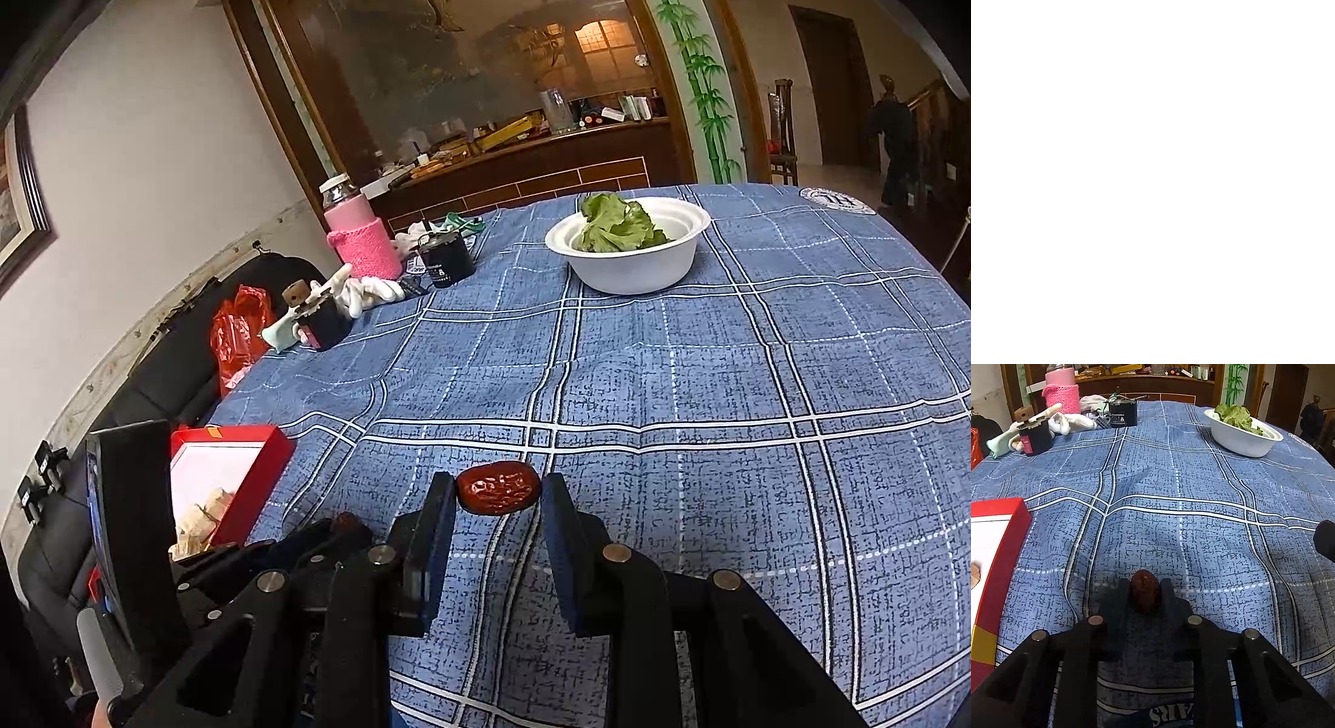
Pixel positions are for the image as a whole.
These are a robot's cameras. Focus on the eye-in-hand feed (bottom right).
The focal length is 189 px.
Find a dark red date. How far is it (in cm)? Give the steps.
Pixel: (1144, 592)
Edges: (1143, 569), (1146, 613)
Size in the image = √((1146 − 1143)² + (613 − 569)²) = 44 px
Actual size ≈ 2.8 cm
Depth = focal length × actual size ÷ size in the image = 189 × 2.8 ÷ 44 = 12.0 cm
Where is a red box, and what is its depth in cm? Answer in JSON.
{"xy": [997, 567], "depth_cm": 10.8}
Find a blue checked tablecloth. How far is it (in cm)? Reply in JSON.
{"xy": [1184, 530], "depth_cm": 15.6}
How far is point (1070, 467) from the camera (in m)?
0.228
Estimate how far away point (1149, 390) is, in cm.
83.5
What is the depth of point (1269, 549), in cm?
14.7
